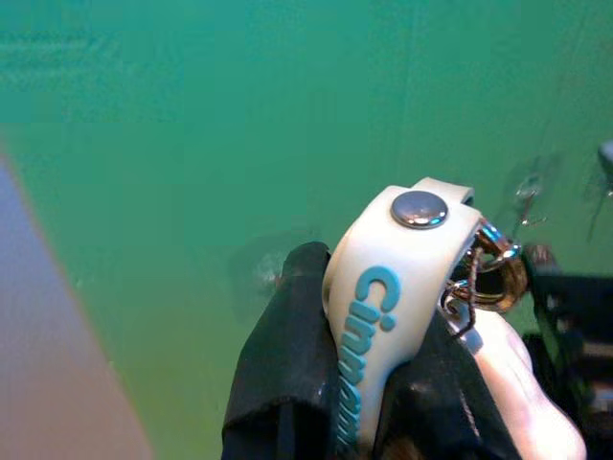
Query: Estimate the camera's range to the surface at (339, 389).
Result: Roughly 0.061 m.
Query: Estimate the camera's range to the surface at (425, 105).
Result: Roughly 0.205 m.
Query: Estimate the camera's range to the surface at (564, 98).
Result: Roughly 0.245 m.
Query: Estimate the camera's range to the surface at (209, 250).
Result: Roughly 0.201 m.
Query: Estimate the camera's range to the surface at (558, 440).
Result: Roughly 0.087 m.
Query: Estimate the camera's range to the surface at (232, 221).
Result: Roughly 0.198 m.
